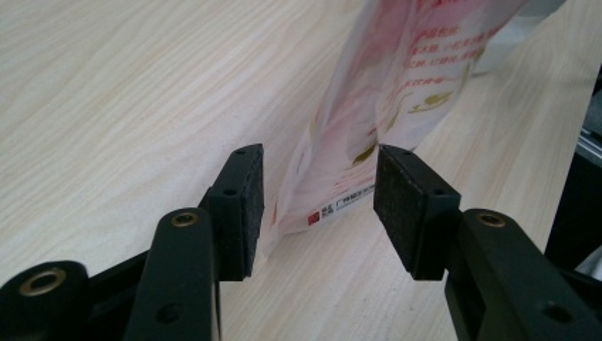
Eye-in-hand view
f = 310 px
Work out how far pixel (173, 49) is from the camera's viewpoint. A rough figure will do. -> Approximately 25 centimetres
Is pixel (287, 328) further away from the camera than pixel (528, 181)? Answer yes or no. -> No
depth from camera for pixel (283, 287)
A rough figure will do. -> Approximately 19 centimetres
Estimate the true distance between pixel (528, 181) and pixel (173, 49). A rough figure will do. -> Approximately 31 centimetres
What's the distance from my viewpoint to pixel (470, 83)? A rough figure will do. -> Approximately 29 centimetres
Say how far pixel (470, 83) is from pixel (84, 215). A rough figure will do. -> Approximately 33 centimetres
